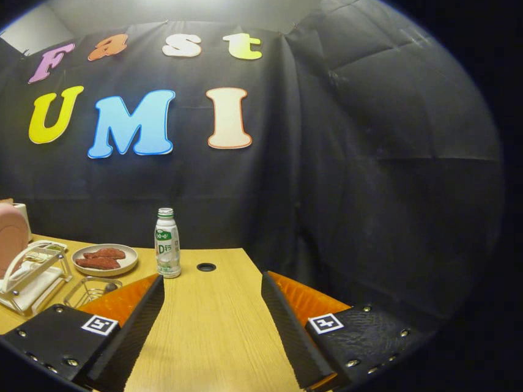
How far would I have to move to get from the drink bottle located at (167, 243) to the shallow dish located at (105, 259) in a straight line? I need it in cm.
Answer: Around 23.0 centimetres.
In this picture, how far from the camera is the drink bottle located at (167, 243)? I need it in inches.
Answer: Around 16.1 inches.
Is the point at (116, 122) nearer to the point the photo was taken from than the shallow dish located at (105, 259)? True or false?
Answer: False.
